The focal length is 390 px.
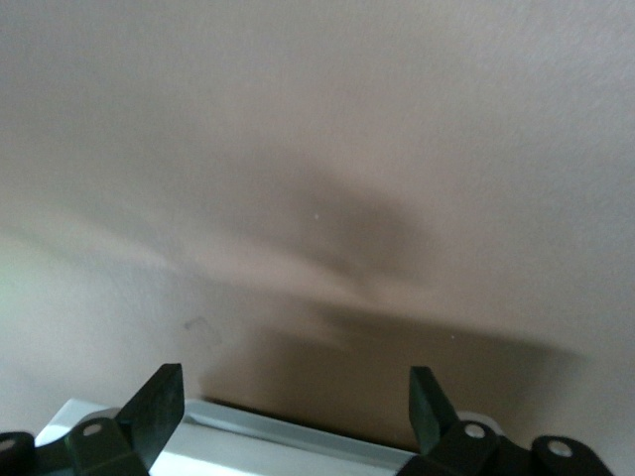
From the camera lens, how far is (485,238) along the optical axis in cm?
16.6

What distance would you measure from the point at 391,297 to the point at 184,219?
11.4 cm

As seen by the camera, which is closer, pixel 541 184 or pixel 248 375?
pixel 541 184

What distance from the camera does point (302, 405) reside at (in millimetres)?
269

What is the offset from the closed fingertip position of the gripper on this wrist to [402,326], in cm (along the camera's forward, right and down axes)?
(4.2, 5.4, -1.7)

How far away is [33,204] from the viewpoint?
0.218 m

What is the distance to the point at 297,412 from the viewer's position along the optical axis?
0.902ft

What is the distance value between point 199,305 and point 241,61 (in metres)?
0.145

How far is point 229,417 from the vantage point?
0.276 m

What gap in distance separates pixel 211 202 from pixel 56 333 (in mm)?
200

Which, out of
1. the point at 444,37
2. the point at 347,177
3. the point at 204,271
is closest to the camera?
the point at 444,37

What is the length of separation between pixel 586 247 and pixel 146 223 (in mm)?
210

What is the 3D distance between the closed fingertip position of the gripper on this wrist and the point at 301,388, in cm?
10.0

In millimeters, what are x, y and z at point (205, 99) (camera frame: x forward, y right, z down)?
(159, -48, -59)

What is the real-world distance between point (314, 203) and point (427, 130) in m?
0.058

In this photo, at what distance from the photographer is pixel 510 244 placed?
6.47 inches

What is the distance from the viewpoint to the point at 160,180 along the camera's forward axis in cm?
18.8

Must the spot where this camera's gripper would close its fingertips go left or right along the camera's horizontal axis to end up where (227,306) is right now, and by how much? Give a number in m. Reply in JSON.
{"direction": "left", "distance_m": 0.045}

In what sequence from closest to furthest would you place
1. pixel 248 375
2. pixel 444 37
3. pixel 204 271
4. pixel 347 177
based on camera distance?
pixel 444 37 → pixel 347 177 → pixel 204 271 → pixel 248 375

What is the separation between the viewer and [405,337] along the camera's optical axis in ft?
0.687

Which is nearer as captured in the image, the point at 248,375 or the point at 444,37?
the point at 444,37

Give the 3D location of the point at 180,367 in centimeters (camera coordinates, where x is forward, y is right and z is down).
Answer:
(14.9, -5.5, 4.9)

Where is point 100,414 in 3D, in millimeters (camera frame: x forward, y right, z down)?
(246, -142, 111)

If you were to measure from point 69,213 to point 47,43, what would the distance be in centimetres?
9.1

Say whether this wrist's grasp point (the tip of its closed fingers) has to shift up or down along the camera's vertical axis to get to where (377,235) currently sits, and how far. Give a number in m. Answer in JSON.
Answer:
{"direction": "up", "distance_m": 0.065}

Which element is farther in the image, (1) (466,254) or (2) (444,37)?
(1) (466,254)

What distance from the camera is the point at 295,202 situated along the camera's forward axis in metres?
0.177
